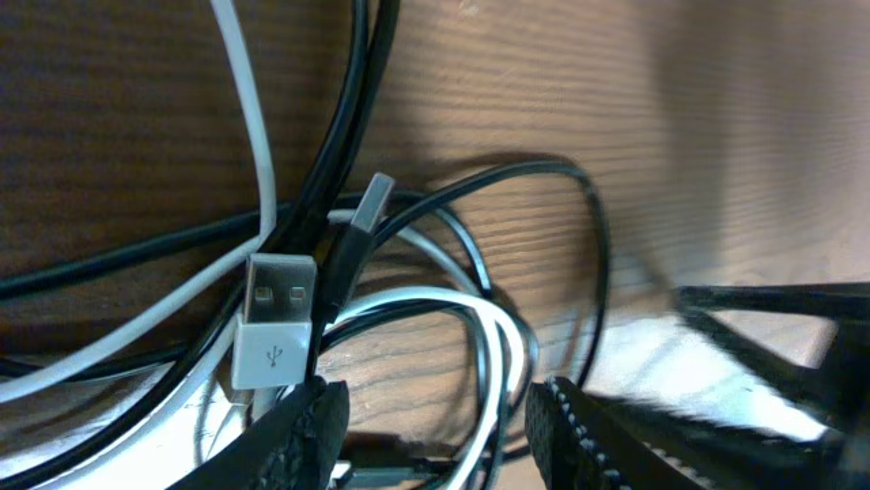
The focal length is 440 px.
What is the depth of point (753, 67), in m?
0.221
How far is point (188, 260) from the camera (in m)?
0.093
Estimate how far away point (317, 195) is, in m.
0.100
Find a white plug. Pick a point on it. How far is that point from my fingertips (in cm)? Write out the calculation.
Where the fingertips would meet: at (434, 402), depth ≈ 9.5 cm
White plug: at (273, 334), depth ≈ 9.1 cm
Ahead = object depth - fingertip depth = 9.1 - 9.5 = -0.4 cm
Right of the fingertips ≈ -3.3 cm
Down from the fingertips ≈ -1.5 cm
Distance = √(ahead² + right² + down²) = √((-0.4)² + (-3.3)² + (-1.5)²) = 3.6 cm
